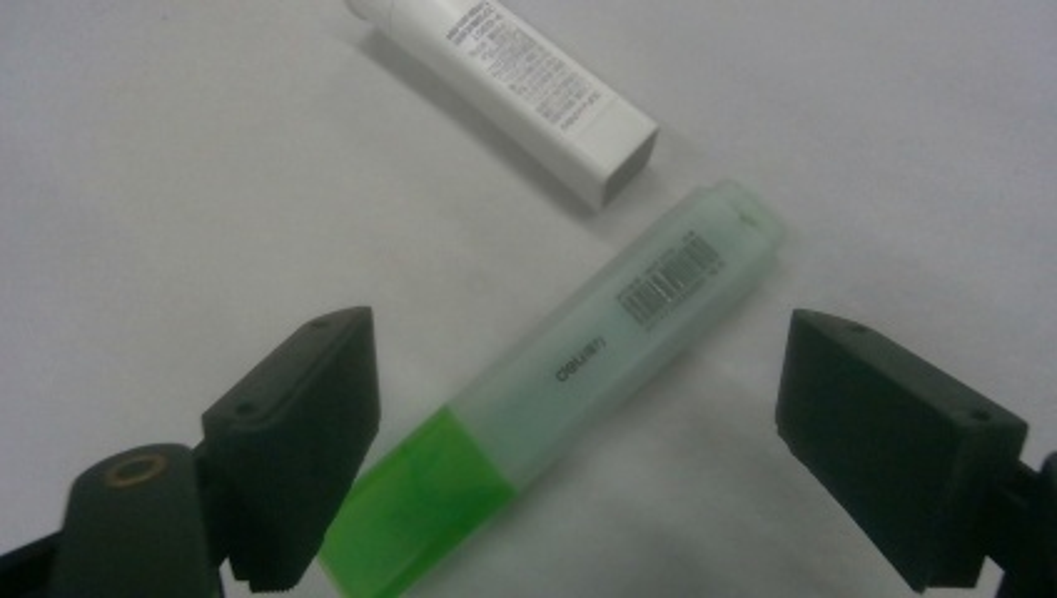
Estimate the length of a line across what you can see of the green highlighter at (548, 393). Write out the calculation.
True size ≈ 2.1 cm
Opposite edges: (511, 351), (580, 430)
Size in the image = sqrt((580 - 511)^2 + (430 - 351)^2) = 105 px
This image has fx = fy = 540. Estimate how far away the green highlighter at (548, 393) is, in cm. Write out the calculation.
Depth = focal length * true size / size in the image = 540 * 2.1 / 105 = 10.8 cm
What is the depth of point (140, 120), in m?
0.156
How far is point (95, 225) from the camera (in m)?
0.149
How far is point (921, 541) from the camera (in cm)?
6.5
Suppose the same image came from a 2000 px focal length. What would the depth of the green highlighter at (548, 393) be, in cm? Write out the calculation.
Depth = focal length * true size / size in the image = 2000 * 2.1 / 105 = 40.0 cm
